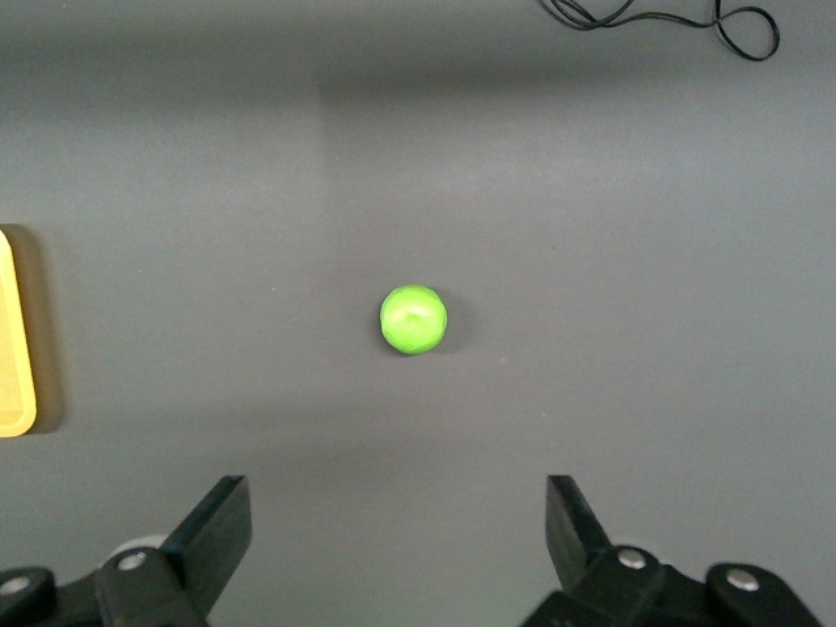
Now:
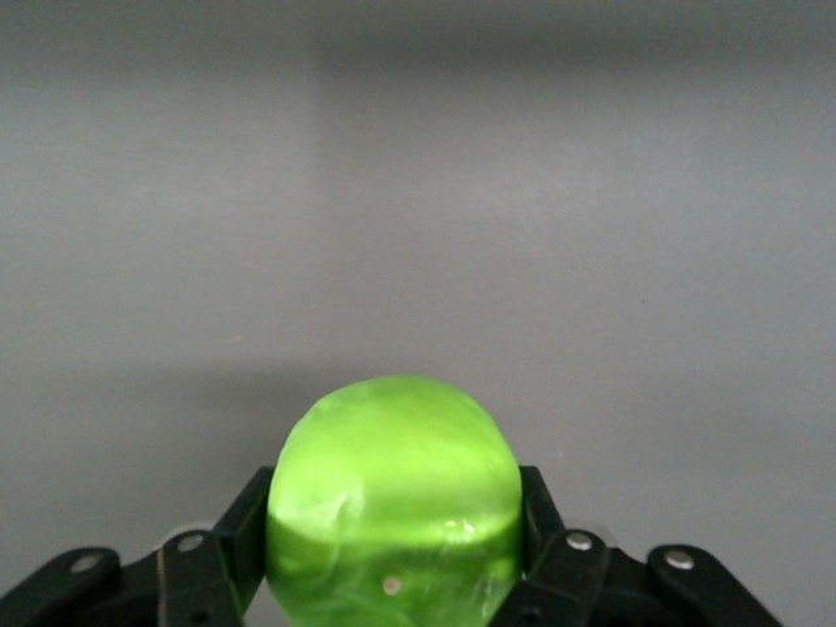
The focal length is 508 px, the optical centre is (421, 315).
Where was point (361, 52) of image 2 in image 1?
[349, 87]
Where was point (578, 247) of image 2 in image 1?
[505, 213]
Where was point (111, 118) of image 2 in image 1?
[182, 140]
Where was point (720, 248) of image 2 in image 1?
[605, 209]
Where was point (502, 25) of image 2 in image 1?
[444, 63]
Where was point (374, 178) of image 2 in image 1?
[362, 172]
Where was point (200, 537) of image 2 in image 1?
on the gripper
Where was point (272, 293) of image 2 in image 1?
[296, 255]
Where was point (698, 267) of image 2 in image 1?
[591, 223]
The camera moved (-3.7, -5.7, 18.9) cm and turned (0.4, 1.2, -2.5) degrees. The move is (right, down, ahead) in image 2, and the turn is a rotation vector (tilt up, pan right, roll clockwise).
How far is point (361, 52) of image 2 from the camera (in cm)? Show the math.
Match in image 1: (349, 87)
Lens distortion: small
Without the rotation = (349, 87) rotated by (-0.4, -1.2, 2.5) degrees = (348, 87)
Shift in y = 87 - 52 = 35 px
Pixels from centre = 87 - 315 = -228 px
Depth = (focal length * move down - pixels from centre * move ahead) / shift = (508 * (-5.7) - (-228) * 18.9) / 35 = (-2895.6 - (-4309.2)) / 35 = 1413.6 / 35 = 40.4 cm
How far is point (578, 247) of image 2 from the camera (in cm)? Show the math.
Match in image 1: (505, 213)
Lens distortion: small
Without the rotation = (505, 213) rotated by (-0.4, -1.2, 2.5) degrees = (498, 221)
Shift in x = 498 - 578 = -80 px
Pixels from centre = 498 - 421 = 77 px
Depth = (focal length * move right - pixels from centre * move ahead) / shift = (508 * (-3.7) - 77 * 18.9) / (-80) = (-1879.6 - 1455.3) / (-80) = -3334.9 / (-80) = 41.7 cm
